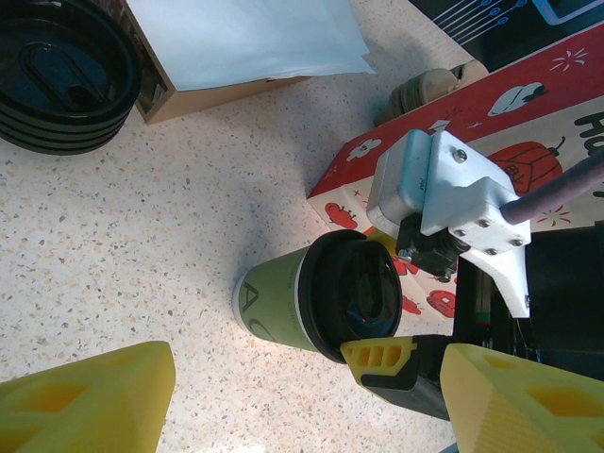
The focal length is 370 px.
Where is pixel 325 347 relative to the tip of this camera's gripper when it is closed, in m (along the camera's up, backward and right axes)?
(-0.038, -0.125, 0.013)

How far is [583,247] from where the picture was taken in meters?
0.154

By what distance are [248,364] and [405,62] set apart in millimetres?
518

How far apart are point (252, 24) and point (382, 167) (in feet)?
0.785

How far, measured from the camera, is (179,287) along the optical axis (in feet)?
0.918

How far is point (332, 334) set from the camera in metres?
0.218

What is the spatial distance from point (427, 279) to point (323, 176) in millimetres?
153

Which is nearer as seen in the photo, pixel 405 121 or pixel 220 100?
pixel 220 100

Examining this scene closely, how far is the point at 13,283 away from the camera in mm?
215

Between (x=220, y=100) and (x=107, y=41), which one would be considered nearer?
(x=107, y=41)

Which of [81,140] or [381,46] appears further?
[381,46]

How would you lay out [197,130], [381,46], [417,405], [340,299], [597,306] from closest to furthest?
1. [597,306]
2. [417,405]
3. [340,299]
4. [197,130]
5. [381,46]

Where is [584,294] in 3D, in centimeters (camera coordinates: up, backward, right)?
(-2.8, -14.8, 11.5)

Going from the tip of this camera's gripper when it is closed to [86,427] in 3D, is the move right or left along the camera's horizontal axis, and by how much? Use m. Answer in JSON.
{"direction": "left", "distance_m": 0.036}

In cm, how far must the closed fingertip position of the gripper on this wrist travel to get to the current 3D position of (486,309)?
10.5

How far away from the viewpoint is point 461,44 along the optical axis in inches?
30.13

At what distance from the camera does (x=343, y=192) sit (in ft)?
1.154

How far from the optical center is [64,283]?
0.759 feet

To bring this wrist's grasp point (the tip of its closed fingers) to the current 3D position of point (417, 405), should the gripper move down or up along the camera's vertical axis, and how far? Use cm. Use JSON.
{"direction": "down", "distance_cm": 5.4}

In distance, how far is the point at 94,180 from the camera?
0.833 ft

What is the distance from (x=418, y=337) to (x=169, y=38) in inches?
10.52

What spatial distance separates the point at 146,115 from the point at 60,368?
0.806 feet

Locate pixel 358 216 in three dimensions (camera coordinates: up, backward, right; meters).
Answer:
(0.009, -0.364, 0.056)

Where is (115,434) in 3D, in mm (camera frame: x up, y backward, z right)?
(-39, -67, -35)

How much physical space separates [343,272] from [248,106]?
212mm

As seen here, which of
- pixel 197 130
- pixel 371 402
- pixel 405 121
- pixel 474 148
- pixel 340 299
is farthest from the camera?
pixel 371 402

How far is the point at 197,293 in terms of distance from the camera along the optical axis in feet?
0.947
